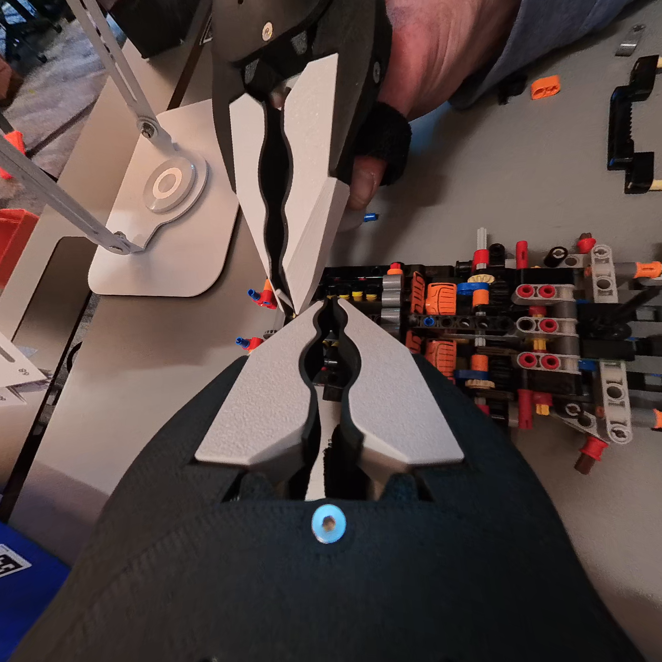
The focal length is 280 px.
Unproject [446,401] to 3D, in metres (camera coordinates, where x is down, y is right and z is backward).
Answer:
(0.020, 0.032, -0.078)

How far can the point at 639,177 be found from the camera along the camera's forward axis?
0.487 feet

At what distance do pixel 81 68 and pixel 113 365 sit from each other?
364.3 centimetres

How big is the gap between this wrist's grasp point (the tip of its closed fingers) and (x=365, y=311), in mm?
21

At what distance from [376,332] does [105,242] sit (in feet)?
0.867

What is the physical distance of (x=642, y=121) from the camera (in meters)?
0.162

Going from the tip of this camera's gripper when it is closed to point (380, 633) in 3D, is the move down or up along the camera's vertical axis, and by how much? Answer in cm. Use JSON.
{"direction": "down", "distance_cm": 5.7}

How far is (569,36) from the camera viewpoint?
175 millimetres

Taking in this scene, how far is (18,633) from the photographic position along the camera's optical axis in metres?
0.145

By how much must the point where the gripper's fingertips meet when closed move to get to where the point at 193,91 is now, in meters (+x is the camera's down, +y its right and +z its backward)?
(-0.262, -0.159, -0.170)

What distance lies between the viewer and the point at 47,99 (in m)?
2.409

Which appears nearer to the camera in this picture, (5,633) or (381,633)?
(381,633)

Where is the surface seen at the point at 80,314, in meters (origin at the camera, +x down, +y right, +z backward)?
(-0.016, -0.252, -0.279)

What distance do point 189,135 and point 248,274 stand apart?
196 millimetres

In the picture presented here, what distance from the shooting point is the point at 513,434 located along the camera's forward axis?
0.466 feet

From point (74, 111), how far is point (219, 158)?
3077 millimetres

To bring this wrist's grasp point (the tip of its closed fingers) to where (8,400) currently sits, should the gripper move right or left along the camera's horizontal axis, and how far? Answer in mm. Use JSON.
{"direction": "left", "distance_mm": 152}

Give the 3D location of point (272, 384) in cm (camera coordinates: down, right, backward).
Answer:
(1.6, -1.8, -8.3)

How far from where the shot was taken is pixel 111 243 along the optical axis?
9.54 inches

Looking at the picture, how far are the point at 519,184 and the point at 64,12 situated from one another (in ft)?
16.165

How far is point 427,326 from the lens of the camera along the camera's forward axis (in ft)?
0.442

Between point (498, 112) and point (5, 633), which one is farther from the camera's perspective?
point (498, 112)

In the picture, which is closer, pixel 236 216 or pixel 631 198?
pixel 631 198

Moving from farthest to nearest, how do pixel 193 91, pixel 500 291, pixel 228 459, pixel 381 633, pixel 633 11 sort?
pixel 193 91 > pixel 633 11 > pixel 500 291 > pixel 228 459 > pixel 381 633

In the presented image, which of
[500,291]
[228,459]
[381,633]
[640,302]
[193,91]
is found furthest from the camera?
[193,91]

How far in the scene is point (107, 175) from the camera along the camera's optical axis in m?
0.332

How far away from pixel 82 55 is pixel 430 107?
3.903 meters
